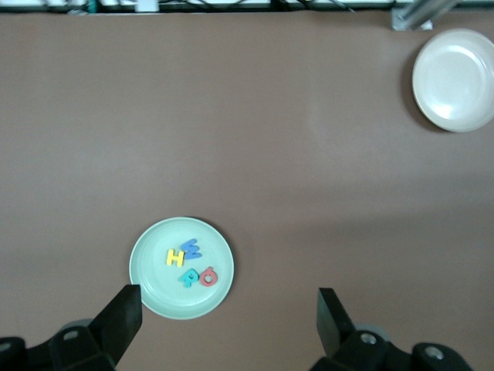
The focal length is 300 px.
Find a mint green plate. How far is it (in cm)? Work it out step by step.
Location: (154, 287)
Opposite edges: (129, 268), (234, 268)
Apparent size = 234 - 129 = 105 px
Real size ≈ 20.0 cm
Depth = focal length · real size / apparent size = 300 · 20.0 / 105 = 57.1 cm
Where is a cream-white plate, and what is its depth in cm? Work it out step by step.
Location: (454, 79)
Opposite edges: (452, 29), (452, 131)
Apparent size = 131 - 29 = 102 px
Real size ≈ 20.0 cm
Depth = focal length · real size / apparent size = 300 · 20.0 / 102 = 58.8 cm
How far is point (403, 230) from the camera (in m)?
0.629
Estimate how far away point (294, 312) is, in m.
0.616
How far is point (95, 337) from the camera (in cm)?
11.0
